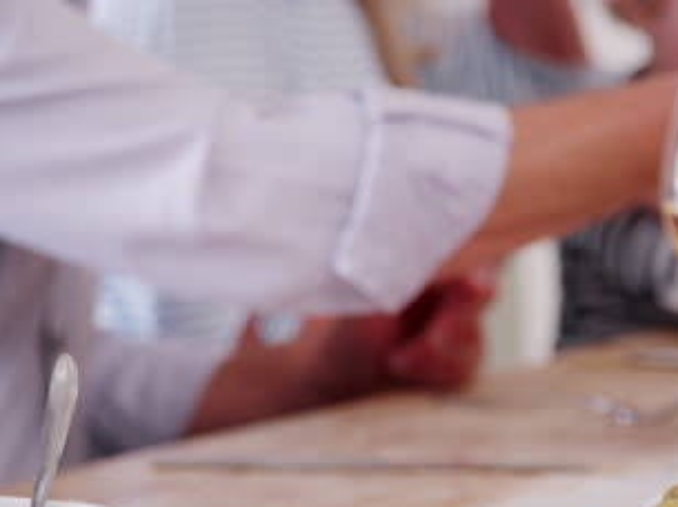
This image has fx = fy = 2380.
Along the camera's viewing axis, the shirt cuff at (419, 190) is 1.313 m out.
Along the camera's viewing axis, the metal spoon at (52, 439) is 0.865 m out.
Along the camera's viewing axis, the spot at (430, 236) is 1.323 m out.
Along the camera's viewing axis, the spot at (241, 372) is 1.572 m out.
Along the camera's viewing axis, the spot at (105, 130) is 1.261 m out.
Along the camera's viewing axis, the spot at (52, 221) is 1.261 m out.
